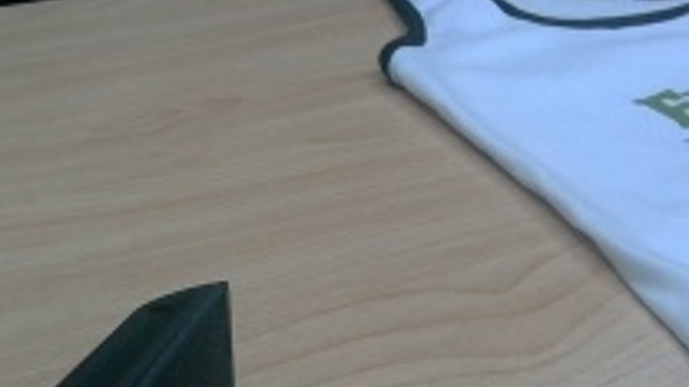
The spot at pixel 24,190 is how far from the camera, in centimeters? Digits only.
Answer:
26.6
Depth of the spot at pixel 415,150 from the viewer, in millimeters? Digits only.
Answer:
269
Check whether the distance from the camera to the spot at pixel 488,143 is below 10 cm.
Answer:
No.
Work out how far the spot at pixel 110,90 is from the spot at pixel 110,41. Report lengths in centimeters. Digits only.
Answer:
6.7
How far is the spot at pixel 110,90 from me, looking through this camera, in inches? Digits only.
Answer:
13.3
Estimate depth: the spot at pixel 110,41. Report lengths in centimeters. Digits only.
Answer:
39.4
